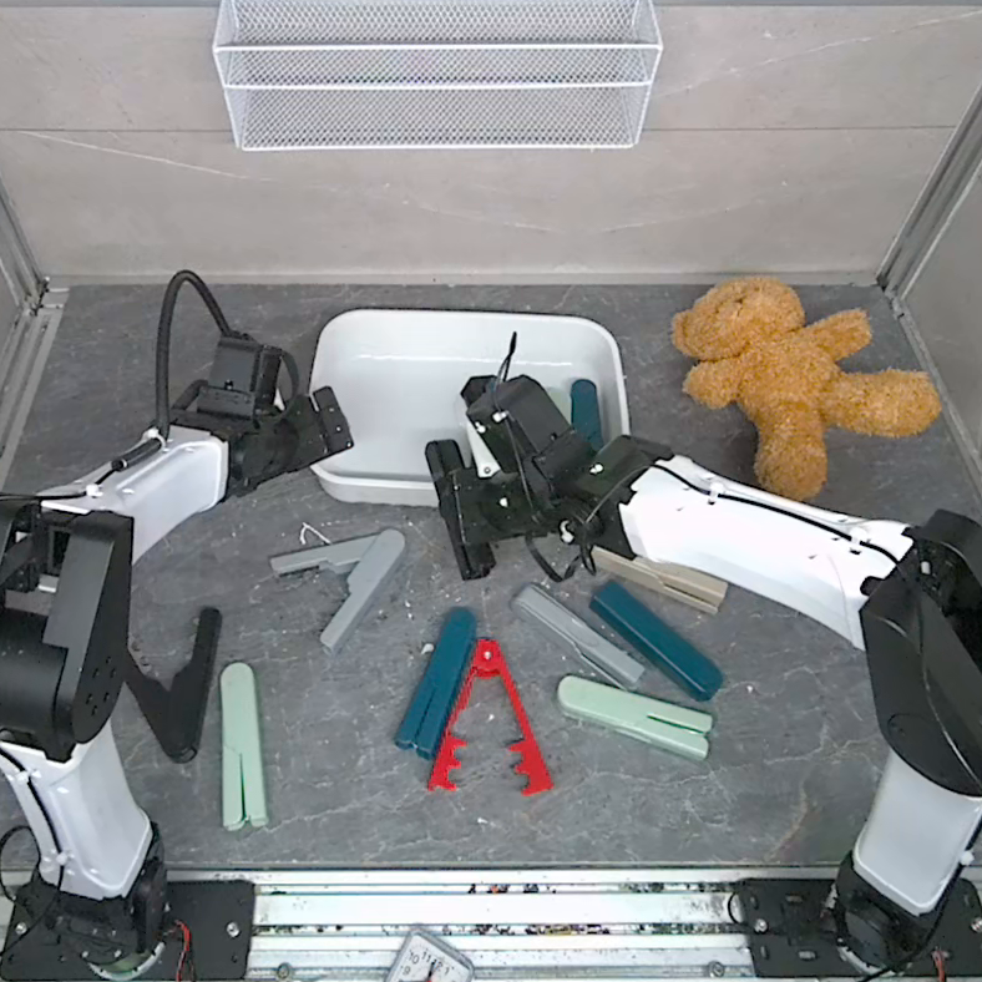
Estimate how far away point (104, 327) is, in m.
1.190
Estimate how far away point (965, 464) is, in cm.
111.0
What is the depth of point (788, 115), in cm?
107.7
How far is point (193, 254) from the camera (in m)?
1.243
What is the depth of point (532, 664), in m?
0.898
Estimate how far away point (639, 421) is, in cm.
109.7
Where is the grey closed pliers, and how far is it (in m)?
(597, 647), 0.874 m
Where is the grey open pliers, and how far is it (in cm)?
(368, 561), 94.8 cm
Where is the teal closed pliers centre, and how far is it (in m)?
(428, 722), 0.842 m
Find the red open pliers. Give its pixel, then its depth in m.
(487, 659), 0.876 m
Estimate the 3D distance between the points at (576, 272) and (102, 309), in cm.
64.8
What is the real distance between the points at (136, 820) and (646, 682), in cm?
48.6
